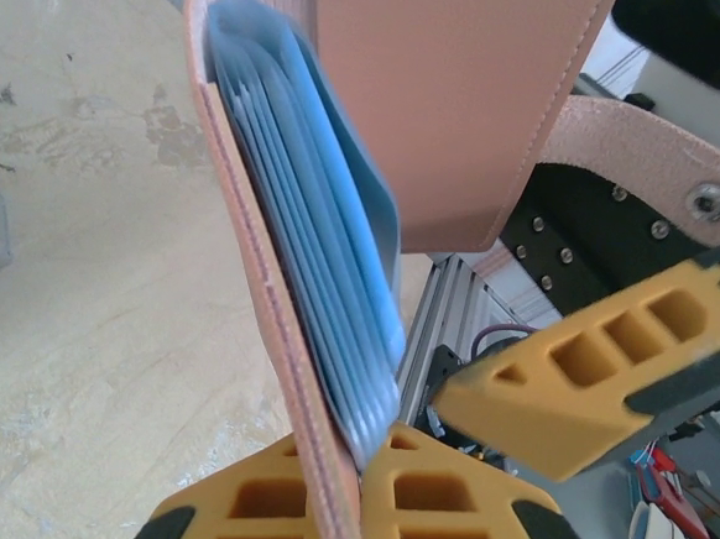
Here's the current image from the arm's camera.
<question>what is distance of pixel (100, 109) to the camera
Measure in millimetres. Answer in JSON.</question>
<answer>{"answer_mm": 441}</answer>
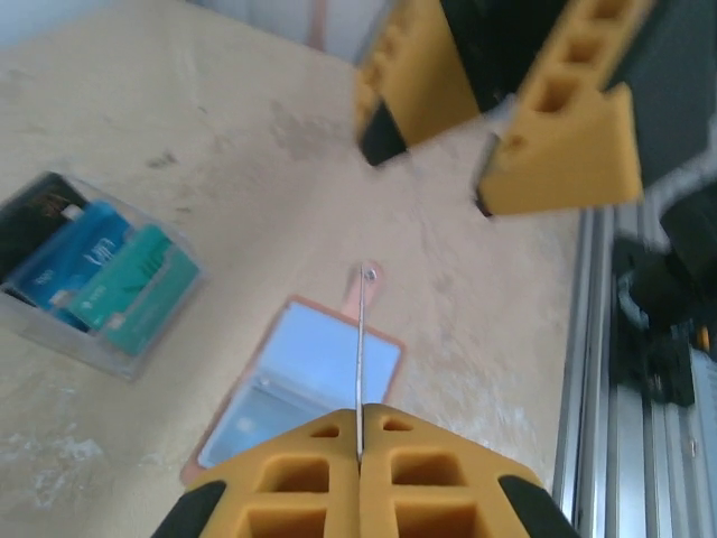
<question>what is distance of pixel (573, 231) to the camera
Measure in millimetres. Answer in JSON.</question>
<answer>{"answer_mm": 492}</answer>
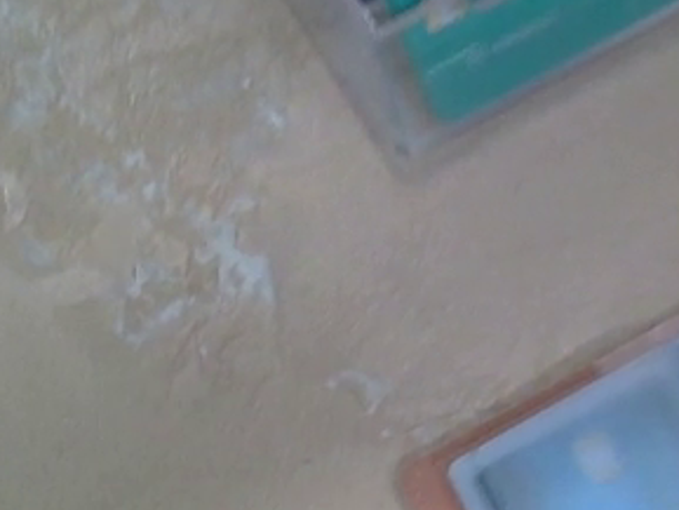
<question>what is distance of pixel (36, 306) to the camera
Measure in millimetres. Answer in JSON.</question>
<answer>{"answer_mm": 245}</answer>
